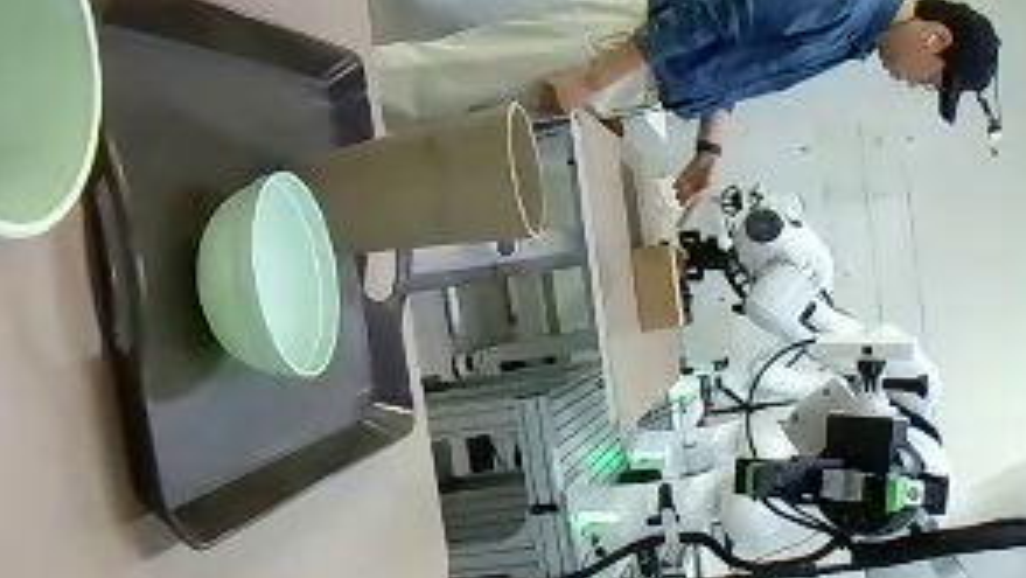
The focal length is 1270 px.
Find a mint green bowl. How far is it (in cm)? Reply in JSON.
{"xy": [264, 250], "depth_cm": 65.4}
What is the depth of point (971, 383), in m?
5.502
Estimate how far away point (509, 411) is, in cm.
251.0
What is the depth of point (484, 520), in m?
2.530
